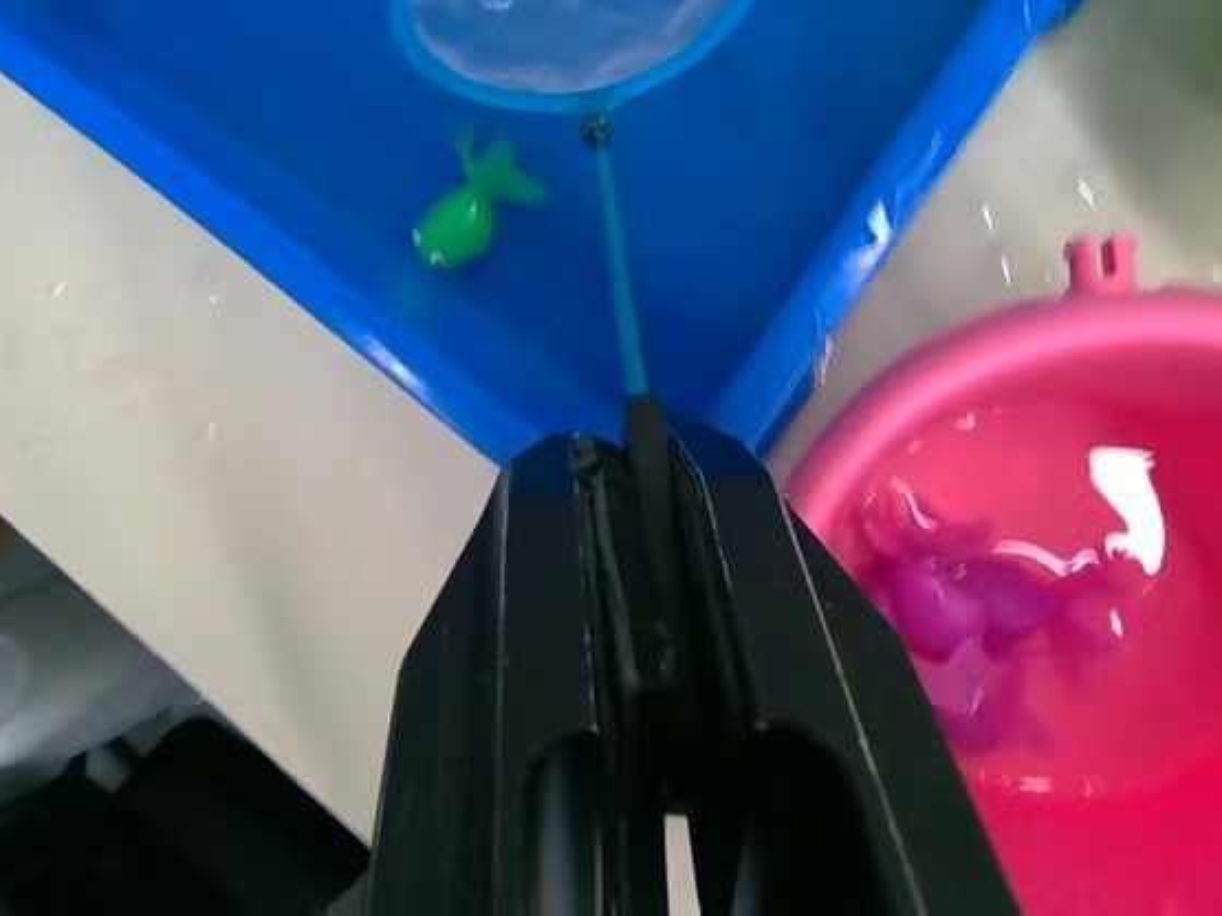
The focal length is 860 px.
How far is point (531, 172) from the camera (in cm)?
21.4
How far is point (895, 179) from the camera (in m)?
0.142
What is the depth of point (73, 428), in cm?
27.0
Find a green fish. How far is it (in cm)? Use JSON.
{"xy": [454, 232], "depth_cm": 21.3}
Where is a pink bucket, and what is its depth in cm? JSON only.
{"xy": [1099, 421], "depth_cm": 18.2}
